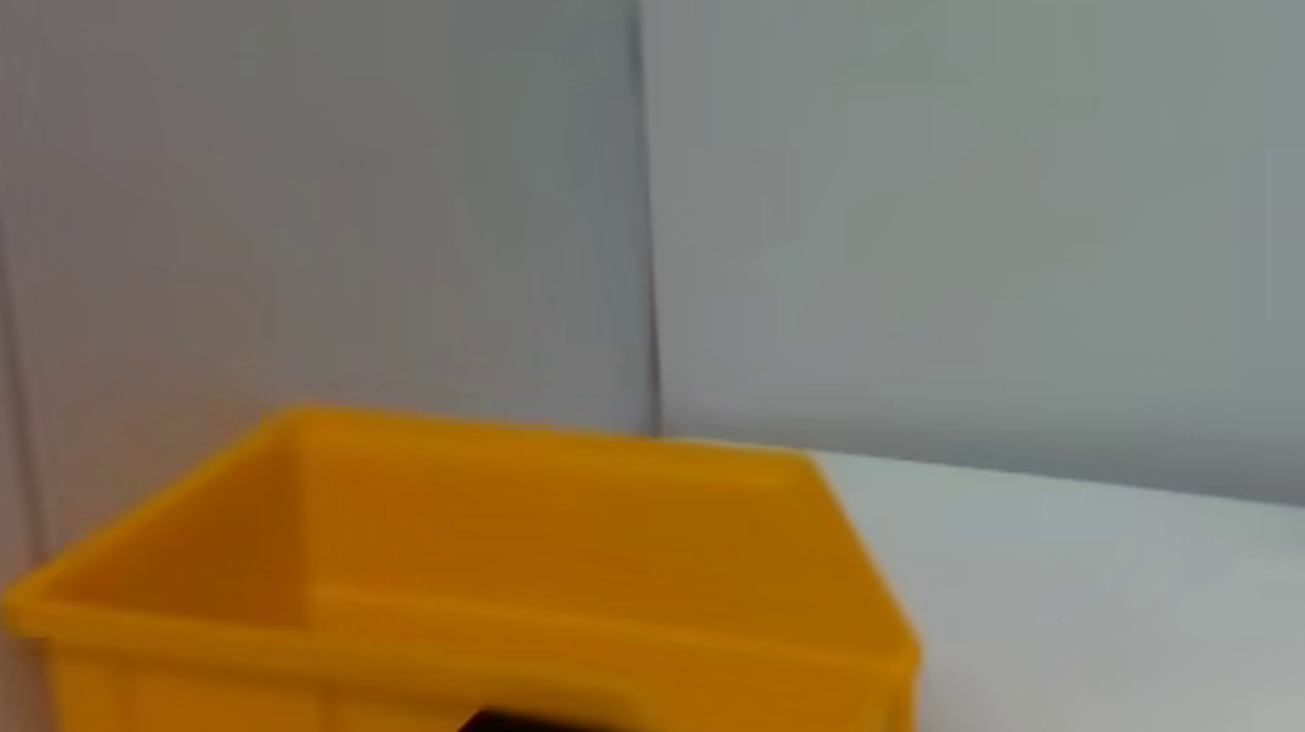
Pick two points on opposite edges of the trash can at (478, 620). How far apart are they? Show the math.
Physical span ≈ 25.3 cm
Edge pixels: (1, 620), (907, 620)
Span in the image = 907 - 1 = 906 px
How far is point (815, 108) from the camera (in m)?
0.857
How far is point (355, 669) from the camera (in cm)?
46.8
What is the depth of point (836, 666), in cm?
56.6
